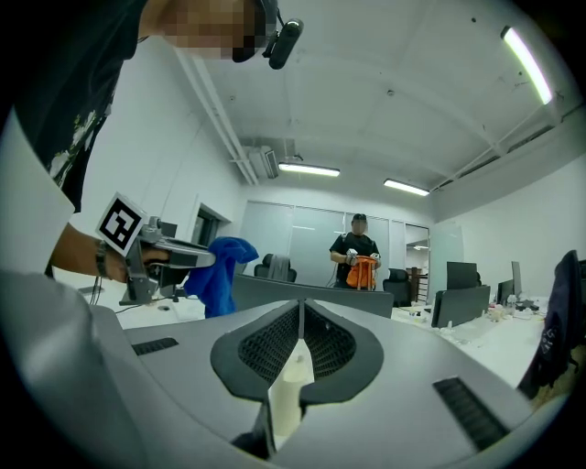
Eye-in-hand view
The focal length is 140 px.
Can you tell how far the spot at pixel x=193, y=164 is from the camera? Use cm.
157.2 cm.
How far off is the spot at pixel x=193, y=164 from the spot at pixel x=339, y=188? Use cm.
284.7 cm.
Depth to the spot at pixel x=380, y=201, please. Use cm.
296.2 cm.
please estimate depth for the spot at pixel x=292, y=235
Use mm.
2896 mm.
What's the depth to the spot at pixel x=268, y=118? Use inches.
80.5 in.
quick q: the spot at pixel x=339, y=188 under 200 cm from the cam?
No.
